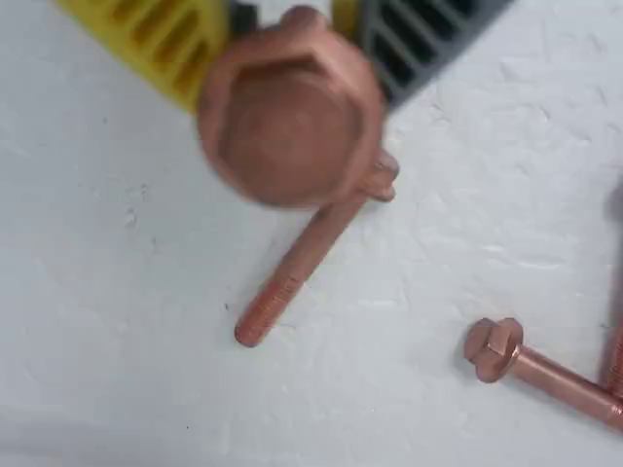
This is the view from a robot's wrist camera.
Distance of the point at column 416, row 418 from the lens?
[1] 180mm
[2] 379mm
[1]

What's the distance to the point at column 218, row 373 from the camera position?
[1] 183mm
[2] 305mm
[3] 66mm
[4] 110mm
[1]

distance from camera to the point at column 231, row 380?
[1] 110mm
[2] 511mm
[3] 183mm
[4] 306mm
[3]

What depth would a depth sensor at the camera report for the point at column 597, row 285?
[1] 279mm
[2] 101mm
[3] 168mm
[3]

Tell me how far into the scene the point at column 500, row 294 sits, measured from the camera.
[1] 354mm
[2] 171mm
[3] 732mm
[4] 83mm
[2]

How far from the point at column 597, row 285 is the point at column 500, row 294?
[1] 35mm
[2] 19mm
[1]

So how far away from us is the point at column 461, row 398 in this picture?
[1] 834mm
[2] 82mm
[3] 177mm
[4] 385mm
[3]

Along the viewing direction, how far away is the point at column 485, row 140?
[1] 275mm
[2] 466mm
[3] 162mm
[3]

